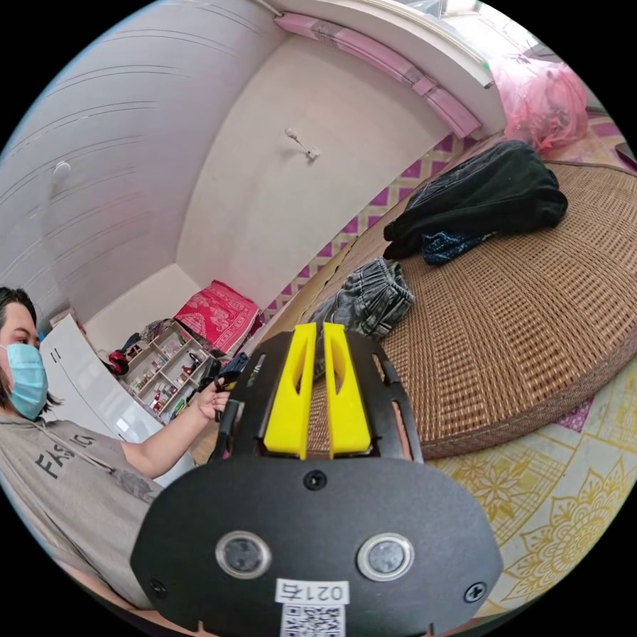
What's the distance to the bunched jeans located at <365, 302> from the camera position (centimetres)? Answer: 39 centimetres
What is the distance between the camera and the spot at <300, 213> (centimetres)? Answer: 242 centimetres
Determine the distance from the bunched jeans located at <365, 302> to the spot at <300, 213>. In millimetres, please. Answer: 2451 millimetres
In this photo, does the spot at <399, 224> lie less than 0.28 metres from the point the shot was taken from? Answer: no
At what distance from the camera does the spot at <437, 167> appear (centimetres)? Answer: 148 centimetres
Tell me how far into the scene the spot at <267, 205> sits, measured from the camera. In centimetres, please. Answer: 250 centimetres
